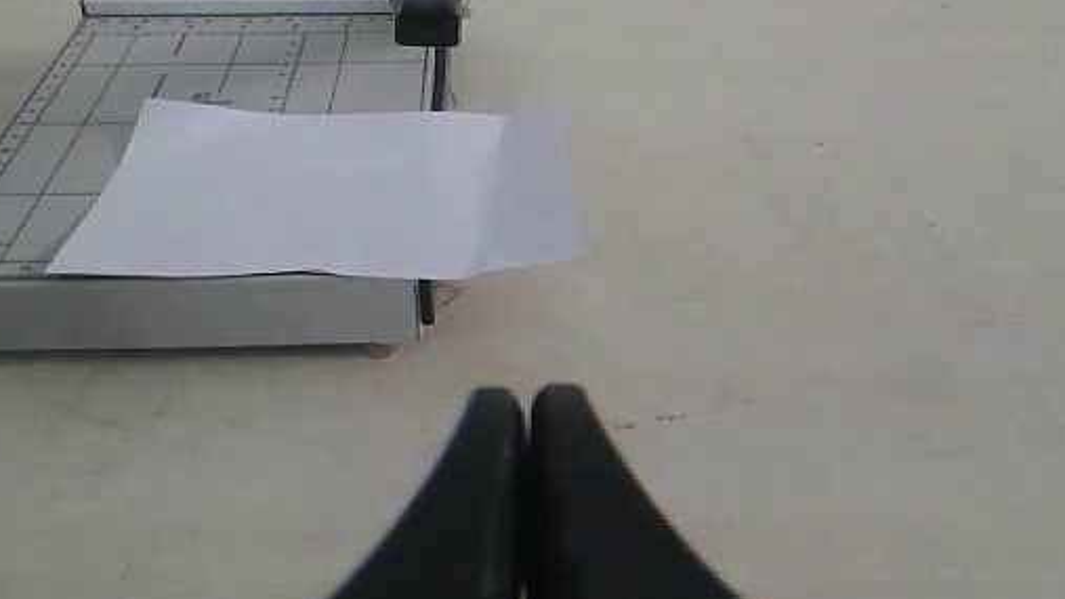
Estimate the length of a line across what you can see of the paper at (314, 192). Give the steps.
Physical size ≈ 18.0 cm
Edge pixels: (108, 186), (574, 200)
Size in the image = √((574 − 108)² + (200 − 186)²) = 466 px
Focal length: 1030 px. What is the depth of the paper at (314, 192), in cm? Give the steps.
Depth = focal length × physical size / size in the image = 1030 × 18.0 / 466 = 39.8 cm
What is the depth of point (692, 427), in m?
0.355
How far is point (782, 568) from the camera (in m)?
0.312
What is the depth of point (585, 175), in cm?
47.6
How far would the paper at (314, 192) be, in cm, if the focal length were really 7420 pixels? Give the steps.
Depth = focal length × physical size / size in the image = 7420 × 18.0 / 466 = 286.6 cm
